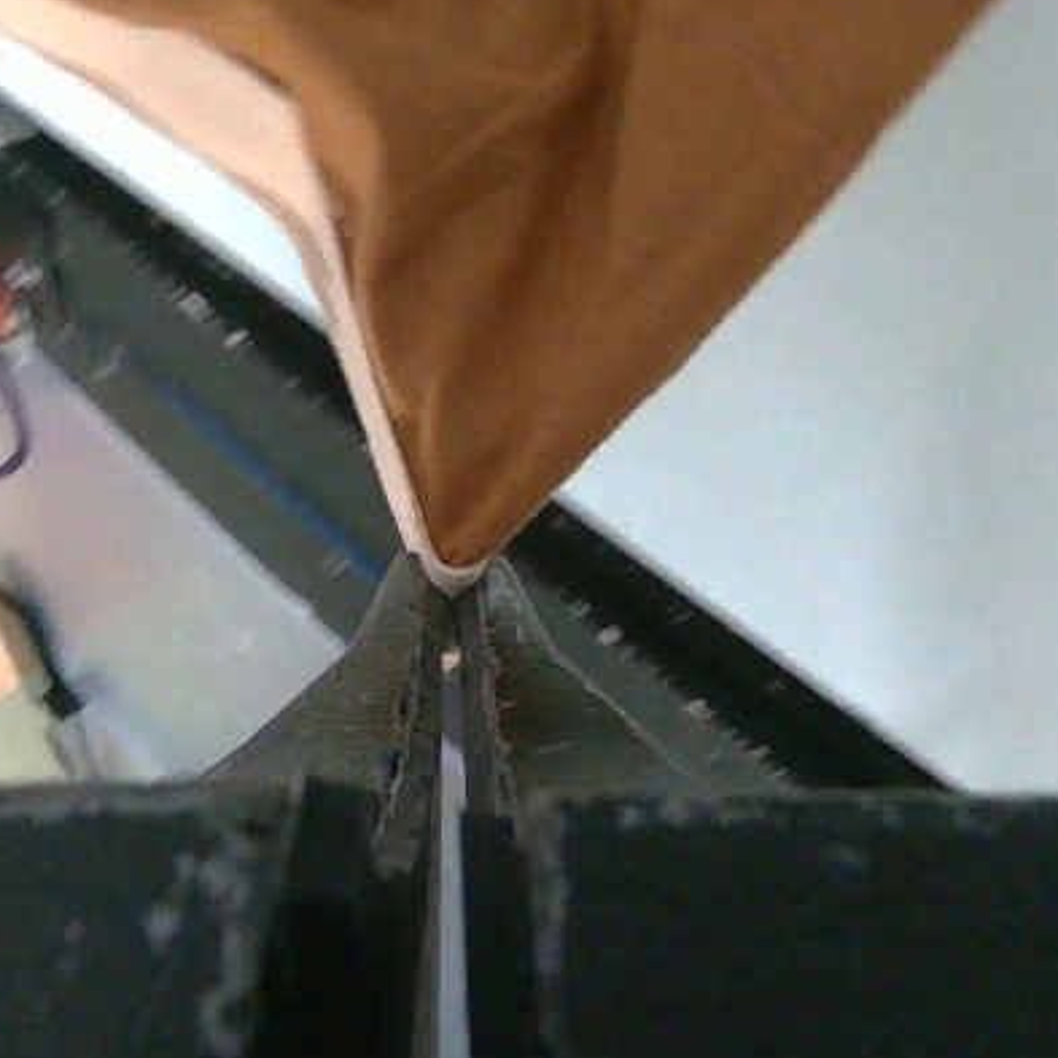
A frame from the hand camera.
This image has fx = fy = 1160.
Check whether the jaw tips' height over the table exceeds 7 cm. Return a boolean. True
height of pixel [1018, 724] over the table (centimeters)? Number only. 0.0
